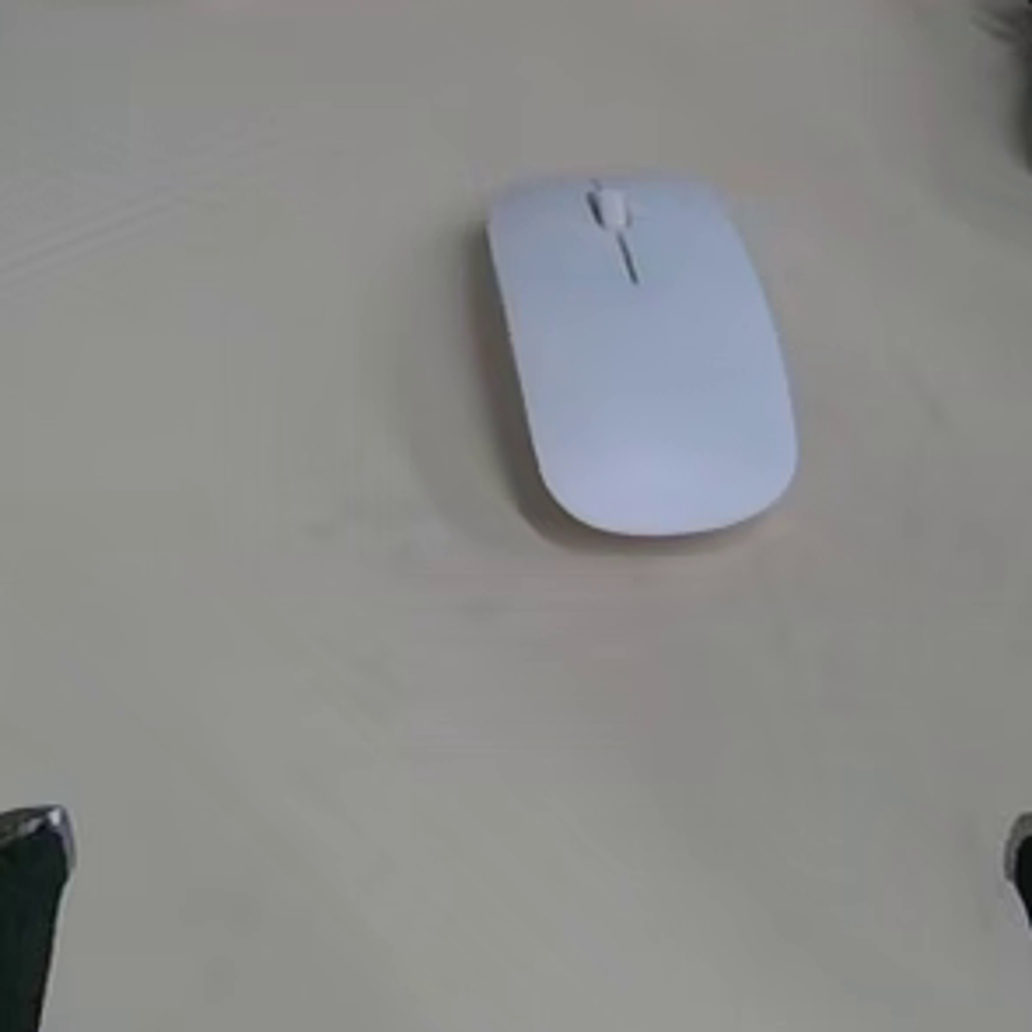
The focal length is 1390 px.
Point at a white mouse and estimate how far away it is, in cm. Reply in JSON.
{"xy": [655, 379], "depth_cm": 28.6}
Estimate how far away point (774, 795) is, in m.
0.236
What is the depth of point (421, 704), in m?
0.250
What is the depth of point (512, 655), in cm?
25.6
